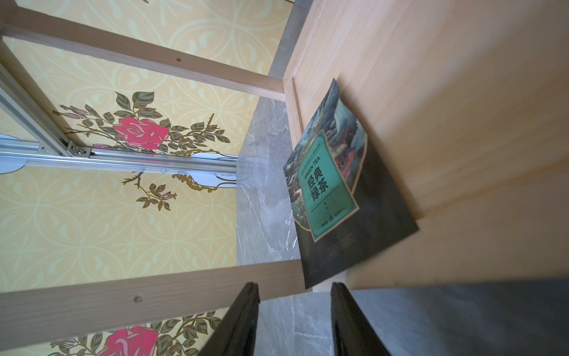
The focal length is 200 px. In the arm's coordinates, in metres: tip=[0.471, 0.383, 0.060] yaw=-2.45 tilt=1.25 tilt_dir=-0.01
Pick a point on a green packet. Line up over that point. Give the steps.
Green packet: at (350, 211)
Going straight down, the gripper lands at: (375, 281)
Offset right in the picture ≈ 0.017 m, after correcting for the viewing angle (in raw pixels, the point is left of the landing spot)
Offset up in the picture ≈ 0.036 m
Picture right, in the arm's axes = (cos(yaw), sin(yaw)) = (cos(-2.45), sin(-2.45)) = (-0.770, -0.638)
Picture up, in the arm's axes = (-sin(yaw), cos(yaw)) = (0.638, -0.770)
Move = offset right × picture right + offset up × picture up = 0.017 × (-0.770, -0.638) + 0.036 × (0.638, -0.770) = (0.010, -0.039) m
New position = tip + move = (0.471, 0.383) + (0.010, -0.039) = (0.481, 0.344) m
Distance to move = √(0.010² + (-0.039)²) = 0.040 m
Lined up before the move (within 0.02 m)? 0.040 ≥ 0.02, so no
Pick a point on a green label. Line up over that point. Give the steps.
Green label: at (330, 204)
Going straight down, the gripper lands at: (375, 281)
Offset right in the picture ≈ 0.003 m
Offset up in the picture ≈ 0.040 m
Picture right, in the arm's axes = (cos(yaw), sin(yaw)) = (cos(-2.45), sin(-2.45)) = (-0.770, -0.638)
Picture up, in the arm's axes = (-sin(yaw), cos(yaw)) = (0.638, -0.770)
Move = offset right × picture right + offset up × picture up = 0.003 × (-0.770, -0.638) + 0.040 × (0.638, -0.770) = (0.023, -0.033) m
New position = tip + move = (0.471, 0.383) + (0.023, -0.033) = (0.494, 0.350) m
Distance to move = √(0.023² + (-0.033)²) = 0.040 m
Lined up before the move (within 0.02 m)? 0.040 ≥ 0.02, so no
